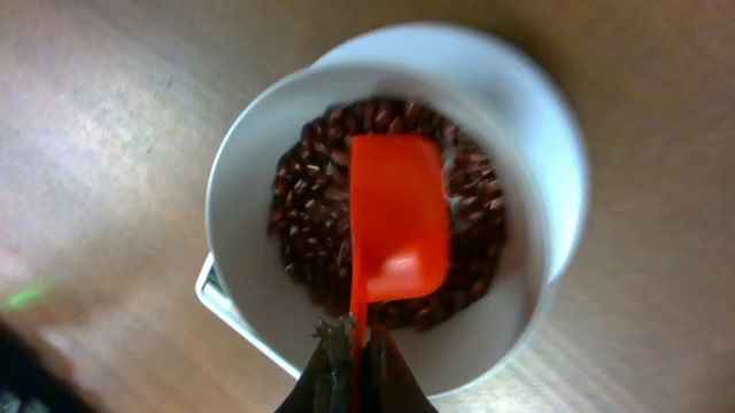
> How far left or right should I steer the arm to line up with the white bowl near 453,353?
a. right: 3.3 cm
b. left: 3.3 cm
a. right: 3.3 cm
> How much does the wrist need to advance for the fingertips to be even with the orange scoop near 399,210?
a. 4.6 cm
b. 2.9 cm
b. 2.9 cm
> Is the orange scoop near 399,210 positioned to the left or right of the gripper in this frame?
a. left
b. right
b. right
> Along the gripper's pointing direction, would the white bowl near 453,353 lie beyond a 2 cm advance?
a. No
b. Yes
b. Yes
